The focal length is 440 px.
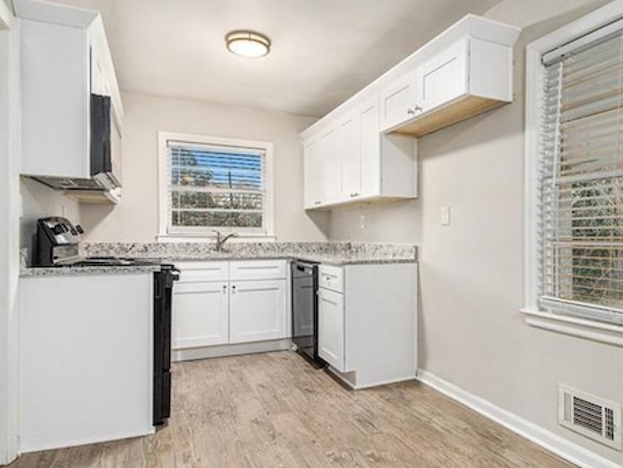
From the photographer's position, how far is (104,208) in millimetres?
4221

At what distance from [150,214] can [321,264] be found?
1.89 m

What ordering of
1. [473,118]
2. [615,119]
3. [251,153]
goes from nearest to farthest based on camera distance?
[615,119] → [473,118] → [251,153]

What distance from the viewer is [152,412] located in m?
2.39

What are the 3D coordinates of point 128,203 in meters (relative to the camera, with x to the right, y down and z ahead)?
(-1.72, -0.28, 4.30)

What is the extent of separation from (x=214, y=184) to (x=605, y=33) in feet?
11.6

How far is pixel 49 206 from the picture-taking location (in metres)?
2.97

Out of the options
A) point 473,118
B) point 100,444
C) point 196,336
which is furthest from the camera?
point 196,336

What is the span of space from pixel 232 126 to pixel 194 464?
3392 mm

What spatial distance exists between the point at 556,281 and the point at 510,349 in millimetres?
481

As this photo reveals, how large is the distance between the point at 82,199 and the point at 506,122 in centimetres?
343

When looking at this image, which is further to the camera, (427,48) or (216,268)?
(216,268)

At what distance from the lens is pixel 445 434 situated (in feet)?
7.56

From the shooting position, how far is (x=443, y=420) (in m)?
2.48

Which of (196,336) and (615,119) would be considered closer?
(615,119)

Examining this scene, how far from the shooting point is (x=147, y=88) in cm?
416

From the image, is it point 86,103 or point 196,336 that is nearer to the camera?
point 86,103

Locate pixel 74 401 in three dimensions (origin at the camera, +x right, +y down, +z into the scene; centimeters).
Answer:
(-120, 85, 226)

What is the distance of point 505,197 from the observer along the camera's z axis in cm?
247

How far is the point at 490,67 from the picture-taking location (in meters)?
2.41

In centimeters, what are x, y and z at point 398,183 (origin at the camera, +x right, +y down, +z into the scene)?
(66, -37, 328)

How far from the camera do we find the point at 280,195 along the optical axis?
4800 mm

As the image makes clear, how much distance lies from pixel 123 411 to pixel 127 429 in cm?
10
